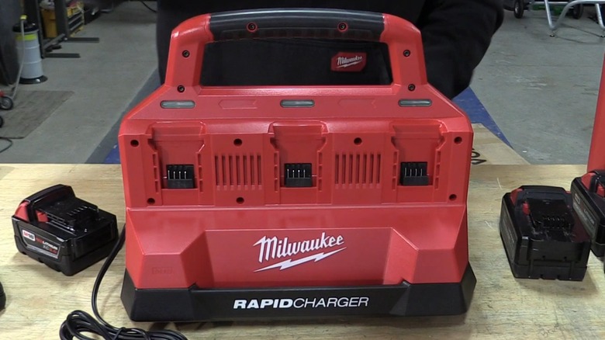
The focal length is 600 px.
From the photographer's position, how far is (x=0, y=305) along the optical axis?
695 mm

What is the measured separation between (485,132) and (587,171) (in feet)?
2.45

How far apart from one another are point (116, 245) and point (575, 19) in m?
5.36

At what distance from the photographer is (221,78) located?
106 cm

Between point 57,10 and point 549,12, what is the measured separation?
3821 mm

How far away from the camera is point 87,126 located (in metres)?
2.96

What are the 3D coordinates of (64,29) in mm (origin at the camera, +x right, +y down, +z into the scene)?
(-1710, -1013, 4309)

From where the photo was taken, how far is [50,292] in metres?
0.73

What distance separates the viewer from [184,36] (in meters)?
0.62

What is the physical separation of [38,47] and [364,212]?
11.1 feet

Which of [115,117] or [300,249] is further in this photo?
[115,117]

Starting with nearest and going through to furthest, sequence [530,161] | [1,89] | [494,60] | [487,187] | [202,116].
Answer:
[202,116], [487,187], [530,161], [1,89], [494,60]

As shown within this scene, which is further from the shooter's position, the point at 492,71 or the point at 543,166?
the point at 492,71

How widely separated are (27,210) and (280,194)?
353 mm

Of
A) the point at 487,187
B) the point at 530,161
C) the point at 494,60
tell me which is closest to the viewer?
the point at 487,187

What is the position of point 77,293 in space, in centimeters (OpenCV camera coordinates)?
(-27, 15, 73)

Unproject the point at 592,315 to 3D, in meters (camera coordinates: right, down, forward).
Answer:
(0.34, 0.17, 0.70)

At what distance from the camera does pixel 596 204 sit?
813 mm

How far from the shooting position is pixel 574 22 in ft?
17.0

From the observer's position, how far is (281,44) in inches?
40.8

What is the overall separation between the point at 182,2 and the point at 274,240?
54 cm

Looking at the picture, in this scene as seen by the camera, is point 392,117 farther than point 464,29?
No

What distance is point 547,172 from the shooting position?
1.05 metres
